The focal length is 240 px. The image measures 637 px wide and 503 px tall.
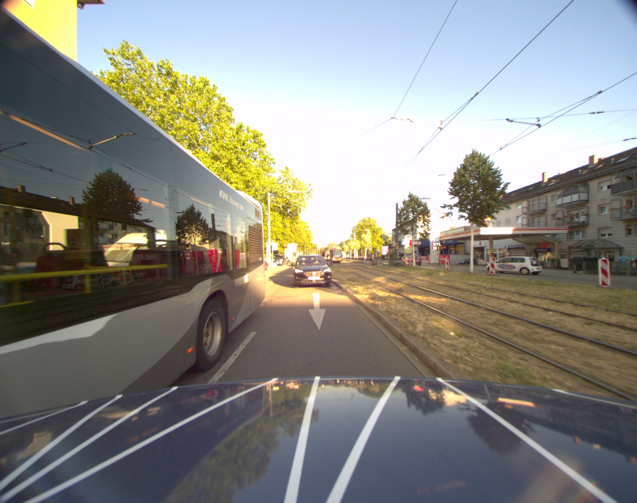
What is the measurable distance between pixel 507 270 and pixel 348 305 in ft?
61.4

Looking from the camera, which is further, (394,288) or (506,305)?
(394,288)

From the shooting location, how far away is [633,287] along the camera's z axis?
12322 mm

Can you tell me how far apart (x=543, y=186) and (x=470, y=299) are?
157 feet

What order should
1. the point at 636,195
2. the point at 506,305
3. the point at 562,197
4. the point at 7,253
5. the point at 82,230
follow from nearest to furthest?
the point at 7,253 → the point at 82,230 → the point at 506,305 → the point at 636,195 → the point at 562,197

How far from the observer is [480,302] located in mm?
8285

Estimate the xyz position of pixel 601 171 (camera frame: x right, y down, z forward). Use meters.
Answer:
(36.66, -10.31, 31.11)

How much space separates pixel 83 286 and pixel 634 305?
41.5ft

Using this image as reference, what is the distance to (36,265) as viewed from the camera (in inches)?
126

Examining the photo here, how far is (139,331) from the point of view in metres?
2.00

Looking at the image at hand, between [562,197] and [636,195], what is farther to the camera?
[562,197]

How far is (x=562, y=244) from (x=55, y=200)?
50438 millimetres

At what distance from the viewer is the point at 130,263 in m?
4.79

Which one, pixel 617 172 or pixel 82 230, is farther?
pixel 617 172

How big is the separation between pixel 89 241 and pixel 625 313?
12.9 m

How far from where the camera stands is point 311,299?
29.6 feet

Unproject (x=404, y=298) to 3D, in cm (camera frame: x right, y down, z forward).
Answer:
(331, 182, 906)

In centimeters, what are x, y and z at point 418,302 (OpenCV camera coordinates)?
(348, 180, 823)

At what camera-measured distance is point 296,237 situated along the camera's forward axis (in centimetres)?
7077

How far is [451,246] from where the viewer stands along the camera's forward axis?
64.6m

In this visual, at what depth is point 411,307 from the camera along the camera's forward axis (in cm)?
738

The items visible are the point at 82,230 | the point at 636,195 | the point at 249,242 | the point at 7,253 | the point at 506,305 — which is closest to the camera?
the point at 7,253

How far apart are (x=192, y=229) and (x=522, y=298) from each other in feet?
38.7
